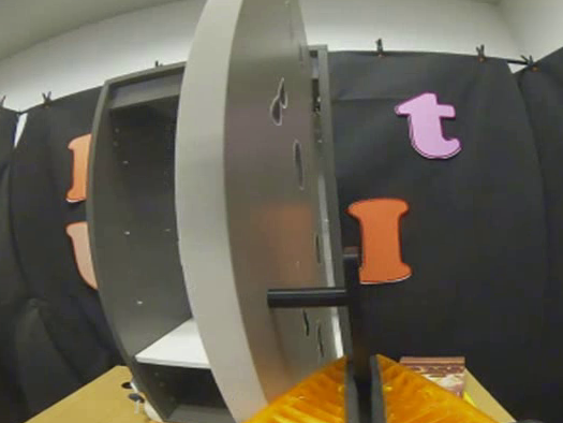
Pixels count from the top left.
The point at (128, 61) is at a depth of 1.22 m.
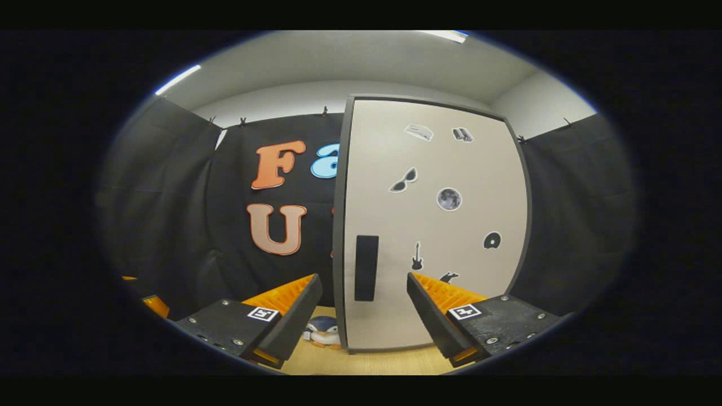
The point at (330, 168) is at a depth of 0.78 m.
